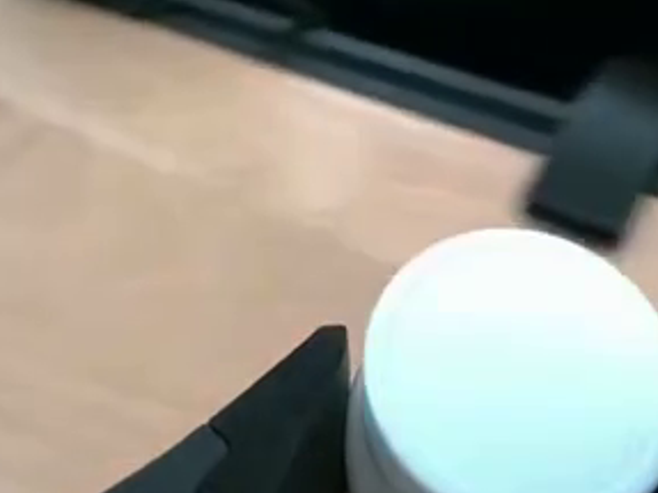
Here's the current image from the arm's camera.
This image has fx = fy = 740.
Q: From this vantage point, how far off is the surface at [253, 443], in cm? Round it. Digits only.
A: 7
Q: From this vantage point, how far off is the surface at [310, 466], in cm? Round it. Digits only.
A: 8
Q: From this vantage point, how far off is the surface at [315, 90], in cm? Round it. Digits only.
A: 21
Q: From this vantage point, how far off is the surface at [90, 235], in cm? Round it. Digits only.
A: 20
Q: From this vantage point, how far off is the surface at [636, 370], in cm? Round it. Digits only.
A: 8
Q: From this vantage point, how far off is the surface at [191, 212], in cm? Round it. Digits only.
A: 20
